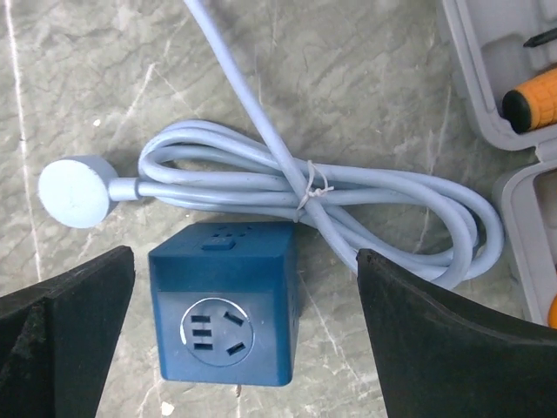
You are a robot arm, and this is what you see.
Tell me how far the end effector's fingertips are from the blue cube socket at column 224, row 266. 0.4 in
